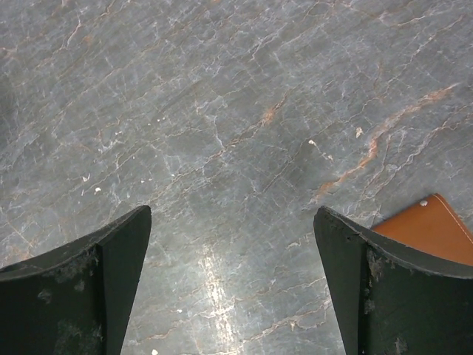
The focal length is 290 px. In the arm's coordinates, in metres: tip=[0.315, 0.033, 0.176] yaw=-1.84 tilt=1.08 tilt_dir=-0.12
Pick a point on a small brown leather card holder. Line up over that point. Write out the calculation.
Small brown leather card holder: at (429, 227)
Going straight down, the gripper lands at: (273, 220)
Error right in the image ≈ 0.143 m
Error up in the image ≈ -0.009 m
Image right, in the arm's axes = (cos(yaw), sin(yaw)) = (cos(-1.84), sin(-1.84)) = (-0.266, -0.964)
Image up, in the arm's axes = (-sin(yaw), cos(yaw)) = (0.964, -0.266)
Move = error right · image right + error up · image up = 0.143 · (-0.266, -0.964) + (-0.009) · (0.964, -0.266) = (-0.047, -0.135) m
New position = tip + move = (0.315, 0.033) + (-0.047, -0.135) = (0.268, -0.102) m
Distance to move = √((-0.047)² + (-0.135)²) = 0.143 m
Lined up before the move (within 0.02 m)? 0.143 ≥ 0.02, so no
